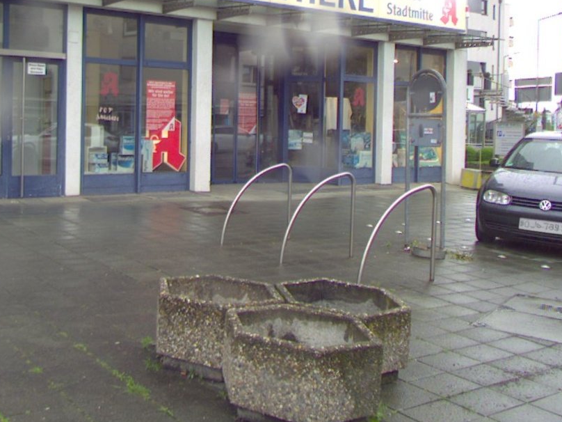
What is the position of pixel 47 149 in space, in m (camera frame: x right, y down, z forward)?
(-4.17, -1.03, 11.90)

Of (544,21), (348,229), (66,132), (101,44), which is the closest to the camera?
(348,229)

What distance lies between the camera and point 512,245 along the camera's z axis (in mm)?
9062

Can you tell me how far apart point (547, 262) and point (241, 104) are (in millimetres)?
7938

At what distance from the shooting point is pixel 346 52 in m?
18.2

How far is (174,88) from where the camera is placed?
475 inches

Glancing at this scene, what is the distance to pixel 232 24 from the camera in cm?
1349

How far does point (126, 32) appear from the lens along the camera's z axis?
14.0 metres

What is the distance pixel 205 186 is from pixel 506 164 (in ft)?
16.8

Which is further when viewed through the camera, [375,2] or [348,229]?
[375,2]

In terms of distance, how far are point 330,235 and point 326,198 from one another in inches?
154

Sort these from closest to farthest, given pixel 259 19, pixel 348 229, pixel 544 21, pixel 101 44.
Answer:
pixel 348 229 → pixel 259 19 → pixel 101 44 → pixel 544 21

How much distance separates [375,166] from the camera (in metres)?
15.7

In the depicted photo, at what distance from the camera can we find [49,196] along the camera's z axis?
34.5 feet

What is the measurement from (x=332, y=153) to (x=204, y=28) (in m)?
4.44

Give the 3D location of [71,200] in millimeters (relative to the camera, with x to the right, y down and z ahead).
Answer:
(-3226, -129, 10396)

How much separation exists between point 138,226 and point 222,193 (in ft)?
13.1

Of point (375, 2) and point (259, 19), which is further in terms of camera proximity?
point (375, 2)

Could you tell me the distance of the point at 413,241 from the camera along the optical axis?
8.69m

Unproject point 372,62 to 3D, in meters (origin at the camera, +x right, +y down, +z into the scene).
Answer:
(1.99, -3.18, 15.66)

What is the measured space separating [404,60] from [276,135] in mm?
4511

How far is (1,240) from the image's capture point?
7.01 metres

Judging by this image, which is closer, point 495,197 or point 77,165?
point 495,197
